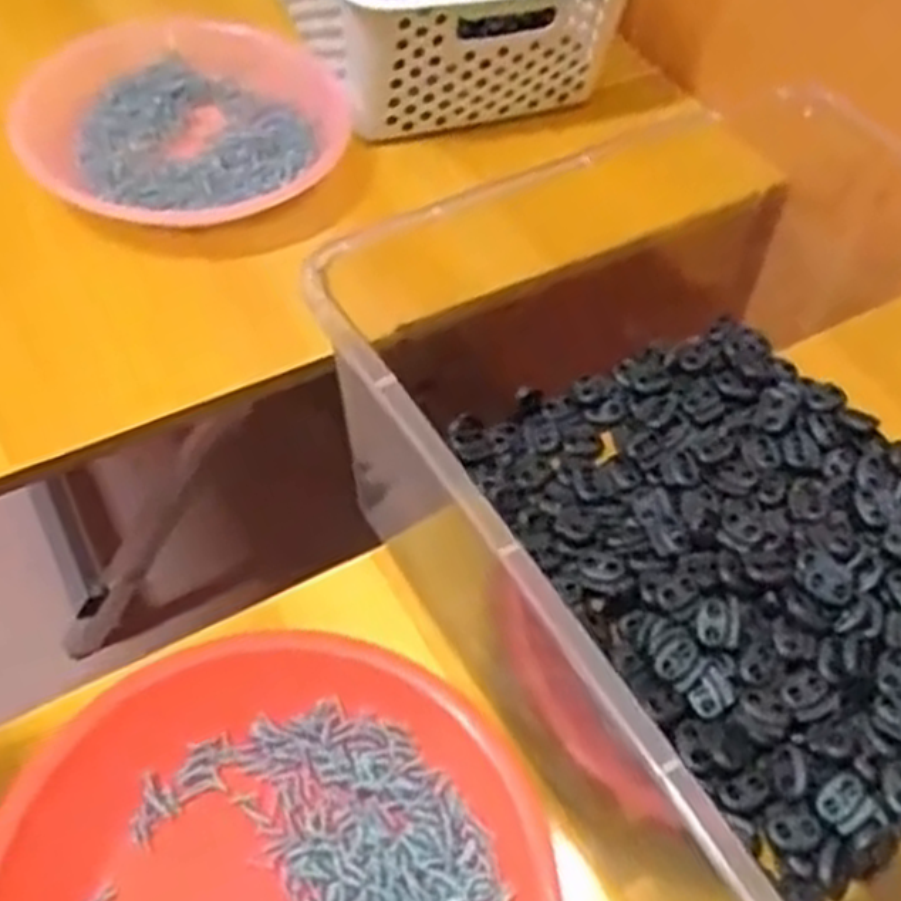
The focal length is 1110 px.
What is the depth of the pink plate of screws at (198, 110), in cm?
67.2
